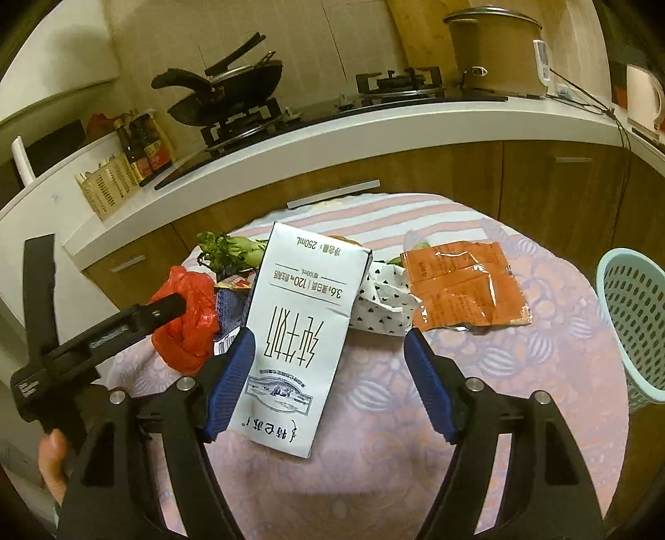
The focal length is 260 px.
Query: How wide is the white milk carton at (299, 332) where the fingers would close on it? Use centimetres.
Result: 5.4 centimetres
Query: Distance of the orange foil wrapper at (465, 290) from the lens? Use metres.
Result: 0.187 metres
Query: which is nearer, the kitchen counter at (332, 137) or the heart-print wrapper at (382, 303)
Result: The heart-print wrapper
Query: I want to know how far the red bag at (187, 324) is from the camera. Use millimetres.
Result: 173 millimetres
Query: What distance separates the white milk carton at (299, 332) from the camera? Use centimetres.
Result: 13.3 centimetres
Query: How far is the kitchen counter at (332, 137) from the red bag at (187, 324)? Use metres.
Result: 0.282 metres
